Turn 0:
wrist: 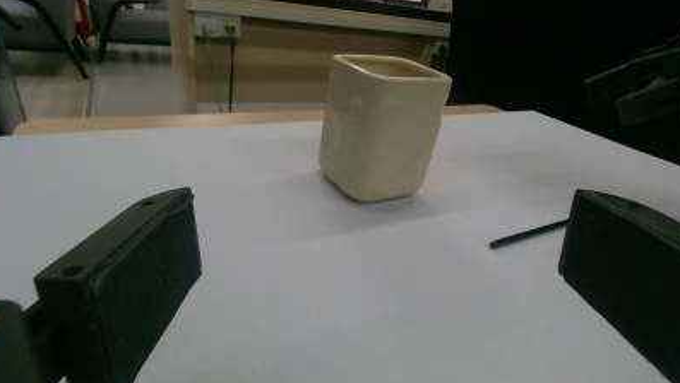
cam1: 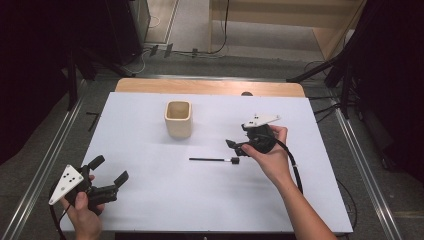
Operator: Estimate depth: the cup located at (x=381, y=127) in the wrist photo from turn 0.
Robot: 28 centimetres
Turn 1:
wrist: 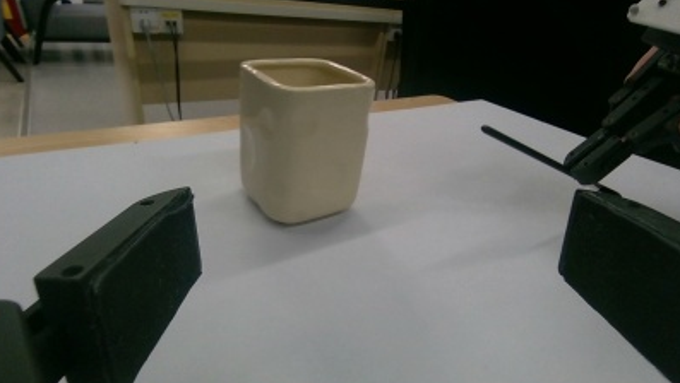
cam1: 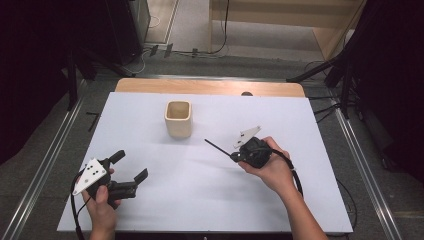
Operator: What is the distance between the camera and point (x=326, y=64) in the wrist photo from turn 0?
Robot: 176 centimetres
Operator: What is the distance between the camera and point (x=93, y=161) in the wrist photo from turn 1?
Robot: 35 centimetres
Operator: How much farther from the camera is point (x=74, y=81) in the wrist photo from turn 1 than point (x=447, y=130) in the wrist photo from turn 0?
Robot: 221 centimetres
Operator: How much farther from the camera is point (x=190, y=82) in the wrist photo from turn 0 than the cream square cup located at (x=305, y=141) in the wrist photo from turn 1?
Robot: 130 centimetres
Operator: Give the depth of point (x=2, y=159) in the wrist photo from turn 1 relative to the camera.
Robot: 33 centimetres
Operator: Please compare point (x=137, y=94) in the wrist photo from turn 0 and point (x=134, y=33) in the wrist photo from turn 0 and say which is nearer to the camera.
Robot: point (x=137, y=94) in the wrist photo from turn 0
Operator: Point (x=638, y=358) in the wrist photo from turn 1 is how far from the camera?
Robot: 22 centimetres
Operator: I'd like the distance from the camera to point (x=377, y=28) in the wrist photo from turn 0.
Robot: 169 centimetres
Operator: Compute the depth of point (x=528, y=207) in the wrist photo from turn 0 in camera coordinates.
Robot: 36 centimetres
